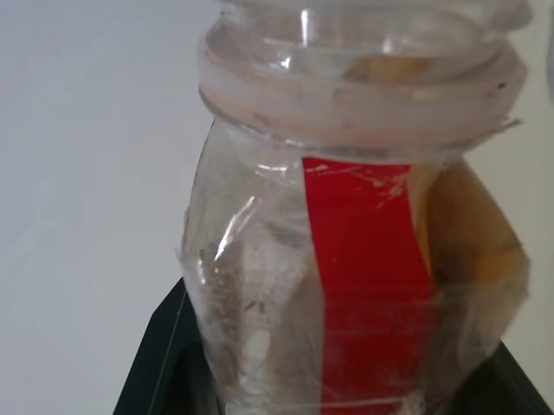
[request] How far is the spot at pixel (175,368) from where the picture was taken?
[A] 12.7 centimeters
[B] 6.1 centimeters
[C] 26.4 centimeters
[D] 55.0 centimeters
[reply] B
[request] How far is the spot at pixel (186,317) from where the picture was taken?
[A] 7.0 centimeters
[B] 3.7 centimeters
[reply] A
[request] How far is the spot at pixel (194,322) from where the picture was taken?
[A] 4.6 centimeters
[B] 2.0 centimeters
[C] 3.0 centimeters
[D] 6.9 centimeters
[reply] D
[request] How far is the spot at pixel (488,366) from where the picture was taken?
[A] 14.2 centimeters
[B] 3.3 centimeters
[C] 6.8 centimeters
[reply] C
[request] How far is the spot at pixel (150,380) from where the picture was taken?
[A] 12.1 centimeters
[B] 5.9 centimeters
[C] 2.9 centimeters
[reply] B
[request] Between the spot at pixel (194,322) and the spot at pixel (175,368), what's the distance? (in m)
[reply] 0.010 meters
